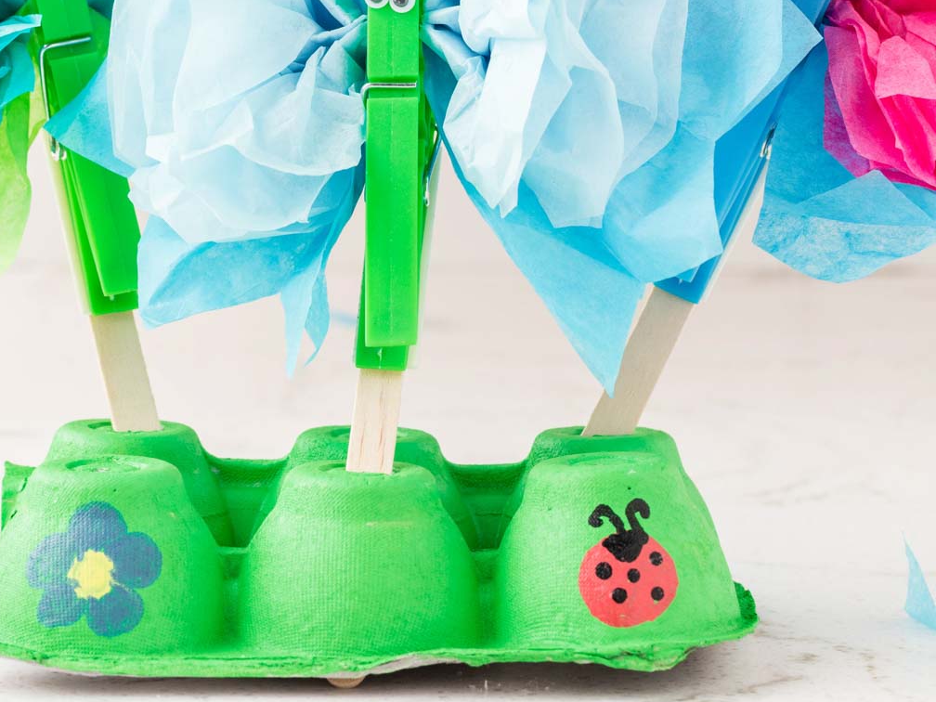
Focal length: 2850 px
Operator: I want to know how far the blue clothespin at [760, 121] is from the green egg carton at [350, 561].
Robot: 10.5 cm.
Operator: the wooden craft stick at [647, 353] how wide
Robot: 0.8 cm.
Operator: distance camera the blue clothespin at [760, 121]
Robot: 50.4 cm.
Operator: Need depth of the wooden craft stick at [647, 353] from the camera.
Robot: 52.5 cm.
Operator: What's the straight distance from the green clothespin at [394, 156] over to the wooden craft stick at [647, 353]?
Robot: 7.2 cm.
